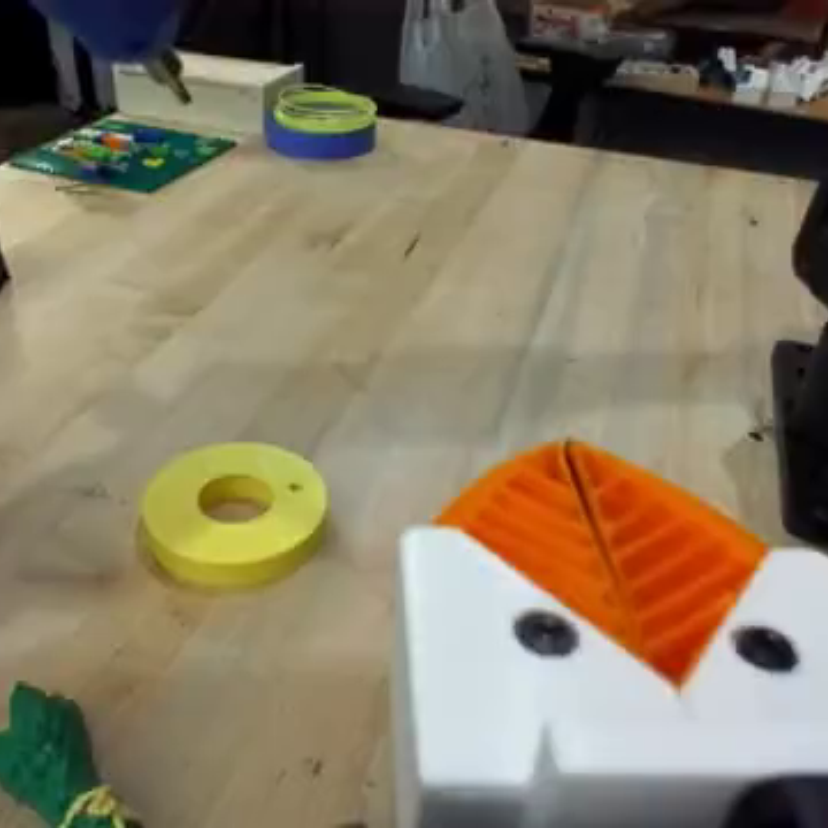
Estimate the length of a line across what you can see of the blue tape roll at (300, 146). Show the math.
Physical size ≈ 11.3 cm
Edge pixels: (266, 134), (373, 146)
Size in the image = √((373 - 266)² + (146 - 134)²) = 108 px
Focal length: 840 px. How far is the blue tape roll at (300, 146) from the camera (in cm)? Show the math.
Distance from the camera = focal length · physical size / size in the image = 840 · 11.3 / 108 = 87.9 cm
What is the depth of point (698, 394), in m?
0.524
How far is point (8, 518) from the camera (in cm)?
41.0
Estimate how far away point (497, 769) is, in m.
0.092
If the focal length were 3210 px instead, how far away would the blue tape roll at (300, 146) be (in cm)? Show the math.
Distance from the camera = focal length · physical size / size in the image = 3210 · 11.3 / 108 = 335.9 cm
